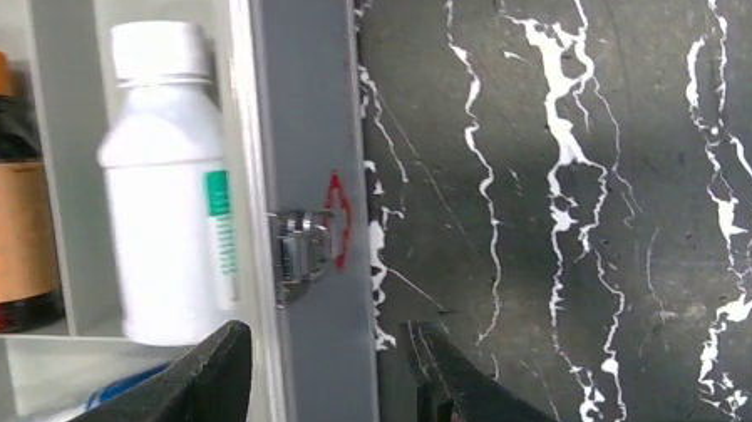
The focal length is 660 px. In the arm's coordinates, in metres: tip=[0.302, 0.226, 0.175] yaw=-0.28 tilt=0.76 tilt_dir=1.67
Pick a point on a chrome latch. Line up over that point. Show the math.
Chrome latch: pixel (307, 245)
Where the gripper would land: (447, 233)
Offset right in the picture ≈ -0.026 m
Offset up in the picture ≈ 0.010 m
Picture right, in the arm's axes = (cos(yaw), sin(yaw)) = (cos(-0.28), sin(-0.28)) = (0.961, -0.276)
Picture up, in the arm's axes = (-sin(yaw), cos(yaw)) = (0.276, 0.961)
Move = offset right × picture right + offset up × picture up = -0.026 × (0.961, -0.276) + 0.010 × (0.276, 0.961) = (-0.022, 0.017) m
Target = tip + move = (0.302, 0.226) + (-0.022, 0.017) = (0.280, 0.243) m
Length of the move = √((-0.022)² + 0.017²) = 0.028 m
Lined up already (within 0.02 m)? 0.028 ≥ 0.02, so no
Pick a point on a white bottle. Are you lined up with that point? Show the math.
White bottle: pixel (161, 156)
Where the gripper would land: (447, 233)
Offset right in the picture ≈ -0.064 m
Offset up in the picture ≈ 0.038 m
Picture right, in the arm's axes = (cos(yaw), sin(yaw)) = (cos(-0.28), sin(-0.28)) = (0.961, -0.276)
Picture up, in the arm's axes = (-sin(yaw), cos(yaw)) = (0.276, 0.961)
Move = offset right × picture right + offset up × picture up = -0.064 × (0.961, -0.276) + 0.038 × (0.276, 0.961) = (-0.051, 0.054) m
Target = tip + move = (0.302, 0.226) + (-0.051, 0.054) = (0.251, 0.280) m
Length of the move = √((-0.051)² + 0.054²) = 0.074 m
Lined up (within 0.02 m)? 0.074 ≥ 0.02, so no
